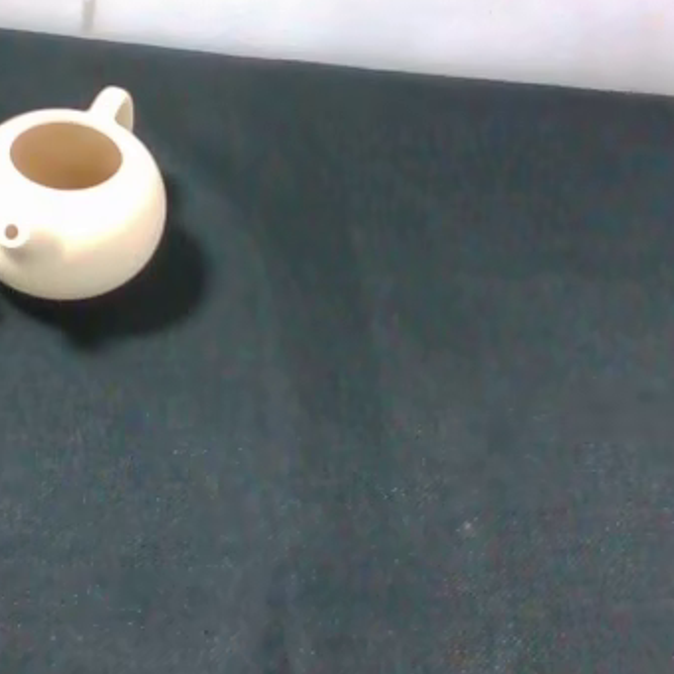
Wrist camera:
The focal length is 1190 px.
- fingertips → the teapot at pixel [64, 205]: 362 mm
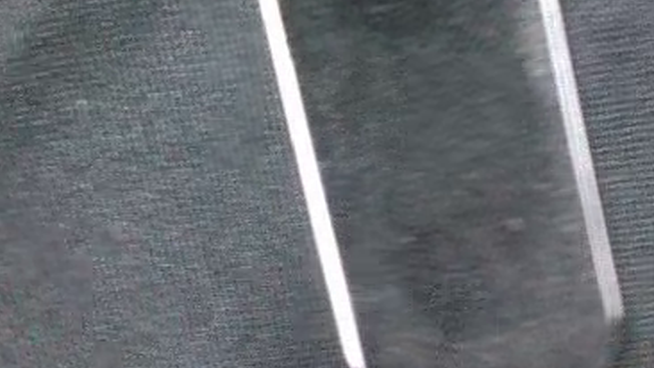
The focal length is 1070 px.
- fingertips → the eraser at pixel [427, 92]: 117 mm
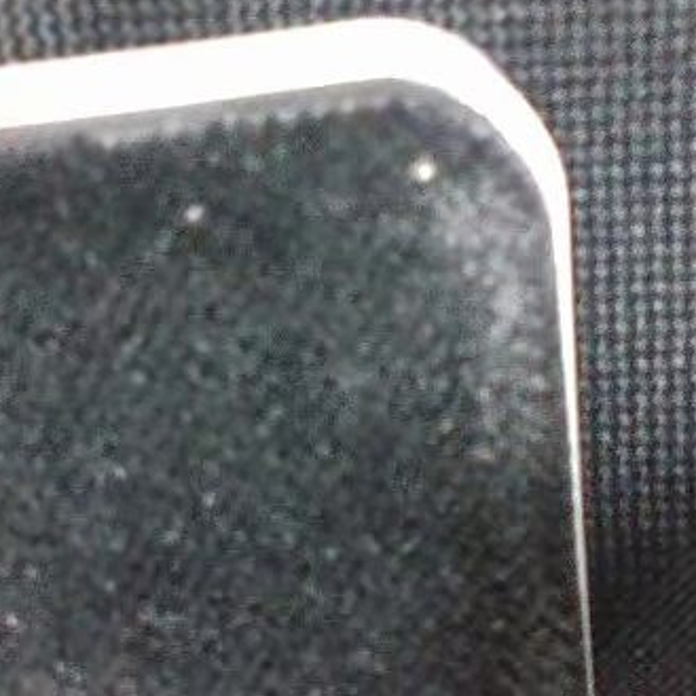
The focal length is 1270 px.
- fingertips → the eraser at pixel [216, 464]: 34 mm
